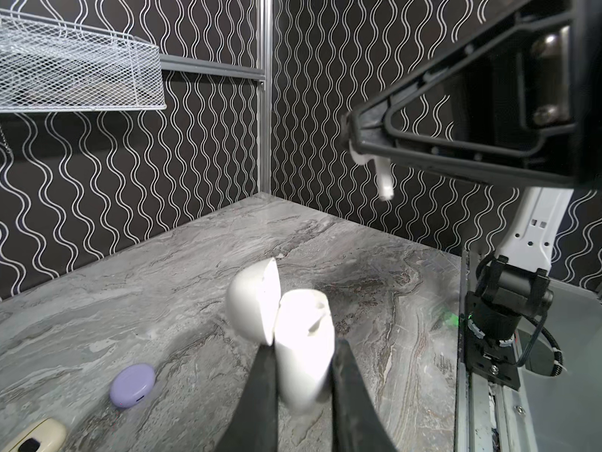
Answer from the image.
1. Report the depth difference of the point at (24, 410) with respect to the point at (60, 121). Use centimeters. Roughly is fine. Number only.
-17
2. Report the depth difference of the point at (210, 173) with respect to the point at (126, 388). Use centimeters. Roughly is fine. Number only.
48
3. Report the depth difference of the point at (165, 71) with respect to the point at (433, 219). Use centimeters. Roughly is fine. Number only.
-11
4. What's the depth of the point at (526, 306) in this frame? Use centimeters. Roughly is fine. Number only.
37
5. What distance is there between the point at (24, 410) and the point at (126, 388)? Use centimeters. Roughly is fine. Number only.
11
